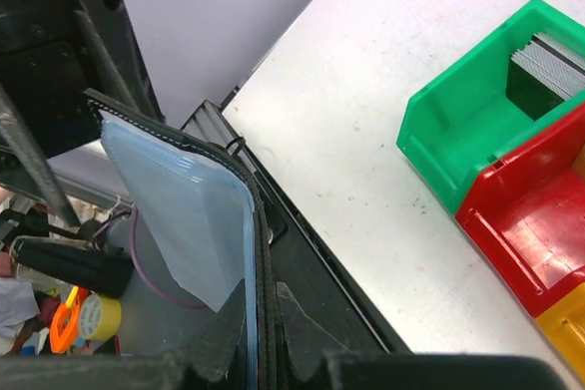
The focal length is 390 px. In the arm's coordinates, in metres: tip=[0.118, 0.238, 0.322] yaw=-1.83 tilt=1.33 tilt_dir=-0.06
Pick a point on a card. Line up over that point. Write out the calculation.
Card: pixel (554, 68)
Where the gripper would land: (468, 355)
Gap right in the image ≈ 0.131 m
Gap up in the image ≈ 0.244 m
Image right, in the arm's axes = (cos(yaw), sin(yaw)) = (cos(-1.83), sin(-1.83)) = (-0.256, -0.967)
Image up, in the arm's axes = (-sin(yaw), cos(yaw)) = (0.967, -0.256)
Move = gap right × image right + gap up × image up = 0.131 × (-0.256, -0.967) + 0.244 × (0.967, -0.256) = (0.202, -0.189) m
New position = tip + move = (0.118, 0.238) + (0.202, -0.189) = (0.320, 0.049) m
Distance to move = √(0.202² + (-0.189)²) = 0.277 m
Lined up to begin with (within 0.02 m)? 0.277 ≥ 0.02, so no
